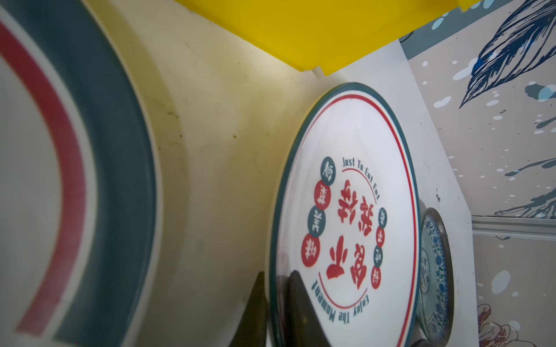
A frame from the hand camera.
As for the spot at (472, 310) and the spot at (201, 135), the farther away is the spot at (472, 310).
As for the spot at (154, 53) and the spot at (385, 225), the farther away is the spot at (385, 225).
As for the spot at (197, 28) and the spot at (322, 267), the farther away is the spot at (322, 267).
The camera sees the spot at (214, 147) at a depth of 9 cm.
Measured point to point, the spot at (197, 28) and the spot at (214, 147) are 6 cm apart.
